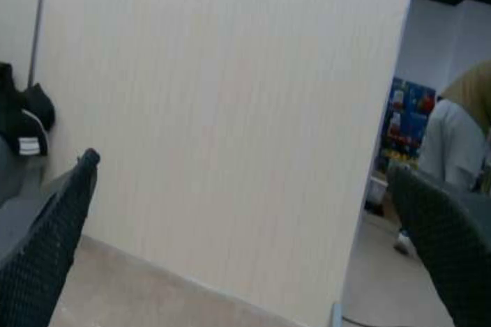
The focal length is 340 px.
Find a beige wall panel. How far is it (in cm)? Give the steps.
Position in the image: (218, 98)
Endpoints: (37, 69), (377, 129)
Size in pixels = sqrt((377 - 37)^2 + (129 - 69)^2) = 345 px
Actual size: about 124.4 cm
Depth = focal length * actual size / size in pixels = 340 * 124.4 / 345 = 122.6 cm
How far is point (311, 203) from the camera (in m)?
1.20
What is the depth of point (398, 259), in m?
2.49
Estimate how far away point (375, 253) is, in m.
2.41
